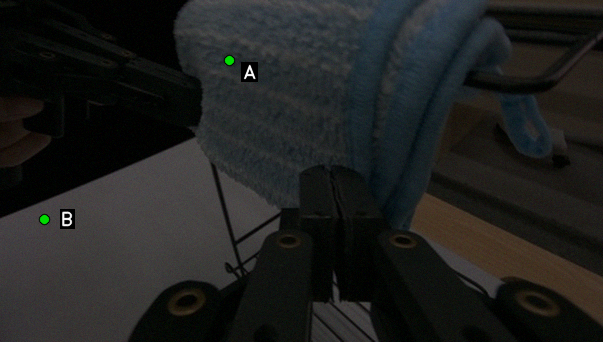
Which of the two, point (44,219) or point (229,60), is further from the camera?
point (44,219)

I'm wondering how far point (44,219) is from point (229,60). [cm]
approximately 46.3 cm

